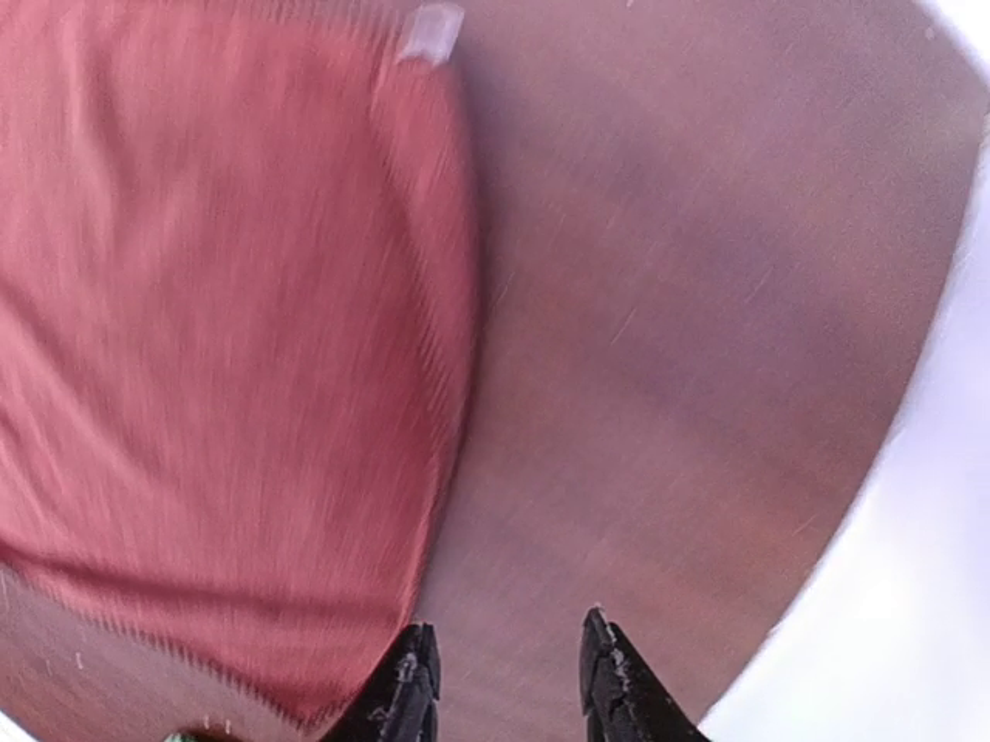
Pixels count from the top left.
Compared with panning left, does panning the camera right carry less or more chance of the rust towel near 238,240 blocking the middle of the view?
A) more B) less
B)
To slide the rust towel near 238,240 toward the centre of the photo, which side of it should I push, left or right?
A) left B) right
A)
